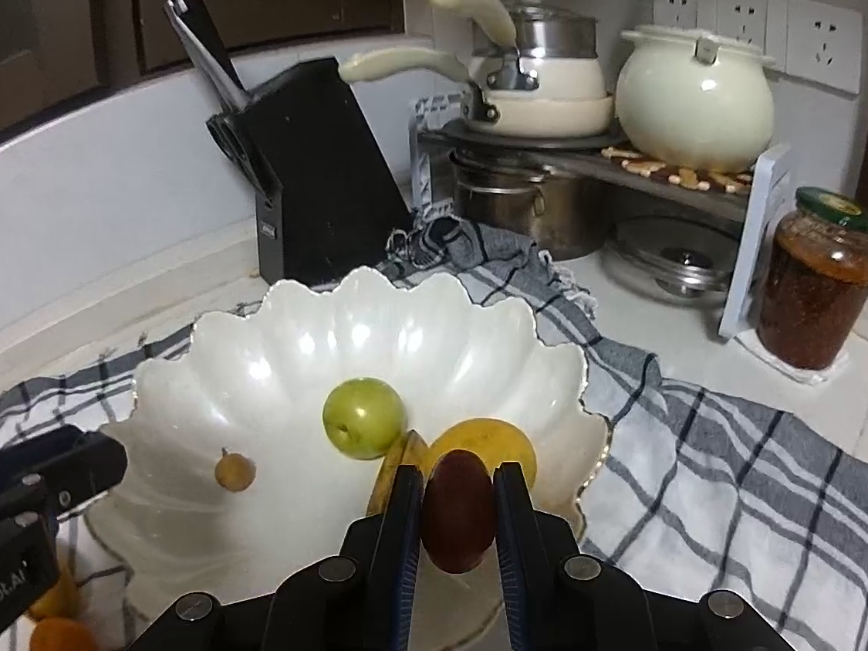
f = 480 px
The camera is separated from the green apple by 0.263 meters.
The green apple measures 0.049 meters across.
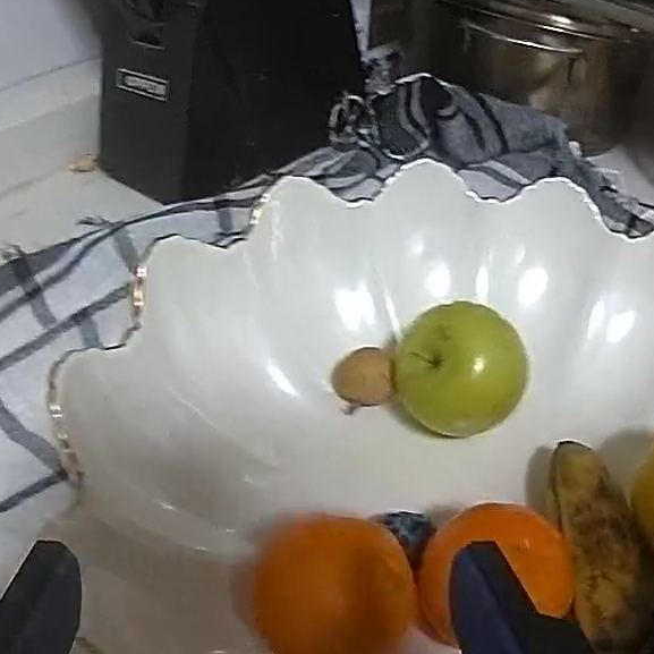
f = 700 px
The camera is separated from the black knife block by 0.345 meters.
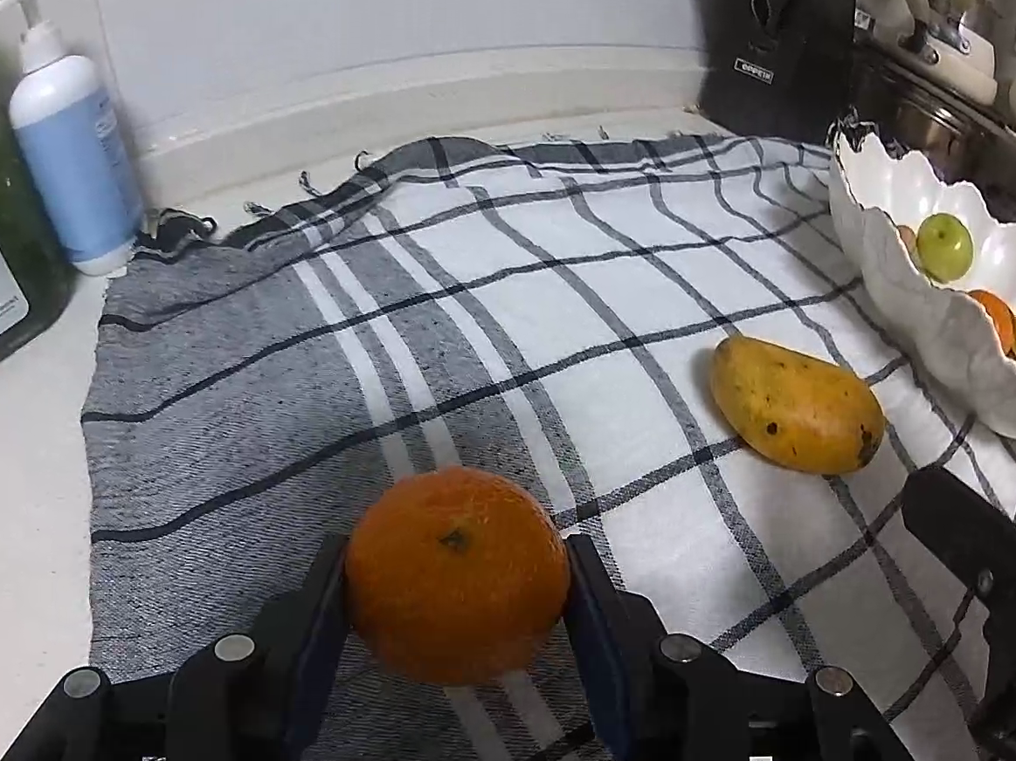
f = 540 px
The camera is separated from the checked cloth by 0.237 meters.
